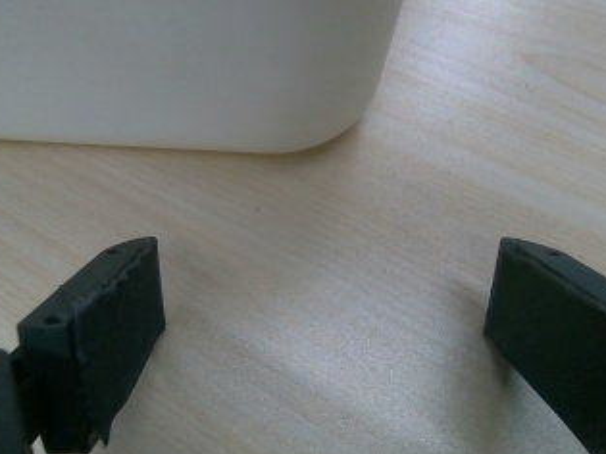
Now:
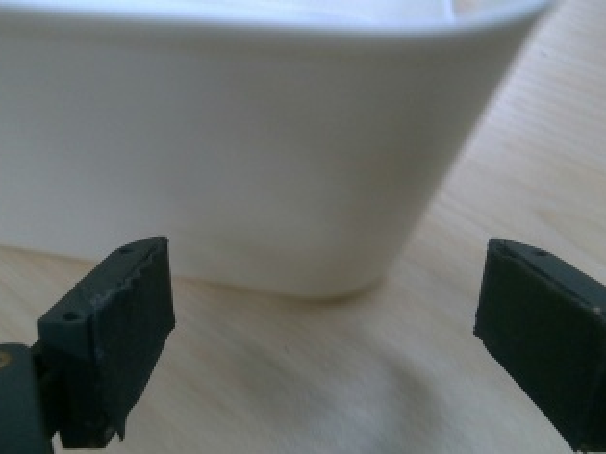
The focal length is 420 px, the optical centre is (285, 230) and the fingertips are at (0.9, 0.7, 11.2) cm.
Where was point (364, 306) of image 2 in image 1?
[337, 160]
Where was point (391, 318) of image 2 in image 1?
[369, 169]
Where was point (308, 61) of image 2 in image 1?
out of view
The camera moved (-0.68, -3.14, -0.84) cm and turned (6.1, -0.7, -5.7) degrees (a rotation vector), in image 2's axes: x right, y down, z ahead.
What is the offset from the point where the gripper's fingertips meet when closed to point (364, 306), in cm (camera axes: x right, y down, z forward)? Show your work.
Same point in image 1: (337, 160)
Lens distortion: small
Corrected for the turn = (337, 160) rotated by (-6.1, 0.7, 5.7) degrees = (346, 211)
Shift in y = 211 - 306 = -95 px
Pixels from centre = 211 - 230 = -19 px
Depth = (focal length · move down - pixels from centre · move ahead) / shift = (420 · (-3.14) - (-19) · (-0.84)) / (-95) = (-1318.8 - 15.96) / (-95) = -1334.76 / (-95) = 14.1 cm
Right of the camera = (x - centre x) · depth / focal length = (364 - 285) · 14.1 / 420 = 2.7 cm
Down from the camera = (y - centre y) · depth / focal length = (306 - 230) · 14.1 / 420 = 2.6 cm
Offset = (right, down, depth) - fingertips = (2.7, 2.6, 14.1) - (0.9, 0.7, 11.2) = (1.8, 1.9, 2.9) cm
Between the fingers? no
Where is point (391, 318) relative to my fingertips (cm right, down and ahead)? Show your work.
Same point in image 1: (369, 169)
Lens distortion: small
Corrected for the turn = (369, 169) rotated by (-6.1, 0.7, 5.7) degrees = (377, 223)
Shift in y = 223 - 318 = -95 px
Pixels from centre = 223 - 230 = -7 px
Depth = (focal length · move down - pixels from centre · move ahead) / shift = (420 · (-3.14) - (-7) · (-0.84)) / (-95) = (-1318.8 - 5.88) / (-95) = -1324.68 / (-95) = 13.9 cm
Right of the camera = (x - centre x) · depth / focal length = (391 - 285) · 13.9 / 420 = 3.5 cm
Down from the camera = (y - centre y) · depth / focal length = (318 - 230) · 13.9 / 420 = 2.9 cm
Offset = (right, down, depth) - fingertips = (3.5, 2.9, 13.9) - (0.9, 0.7, 11.2) = (2.6, 2.2, 2.7) cm
Between the fingers? no
